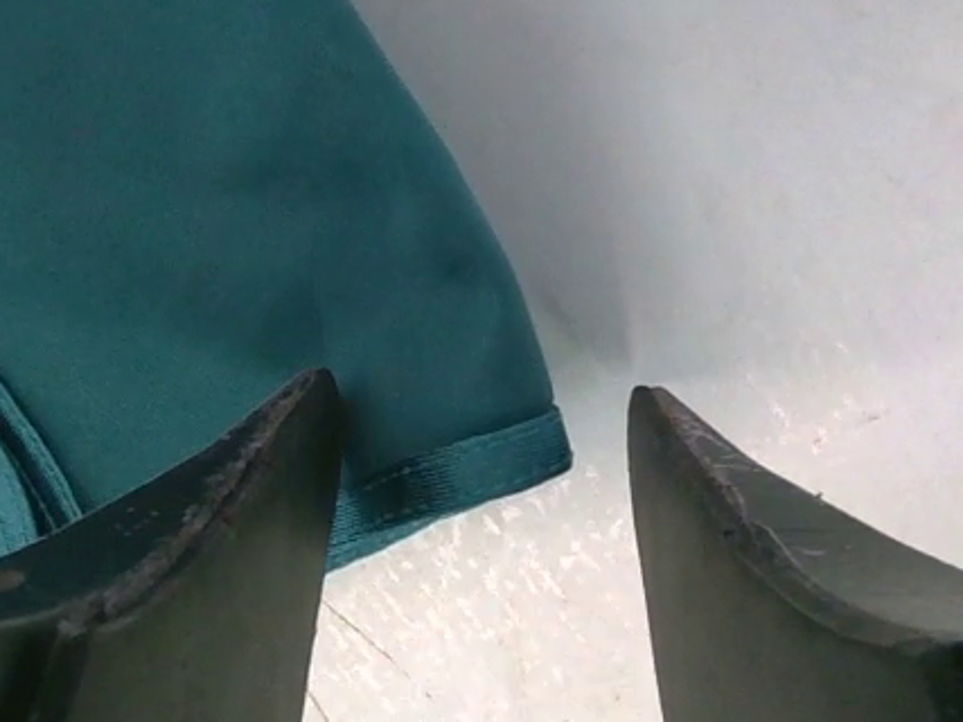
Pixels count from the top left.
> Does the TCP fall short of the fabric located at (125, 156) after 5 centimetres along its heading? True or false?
false
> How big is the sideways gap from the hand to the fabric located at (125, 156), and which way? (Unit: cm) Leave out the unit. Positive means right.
-5.3
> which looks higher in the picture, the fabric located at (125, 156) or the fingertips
the fabric located at (125, 156)
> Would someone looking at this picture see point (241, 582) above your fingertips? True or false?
false
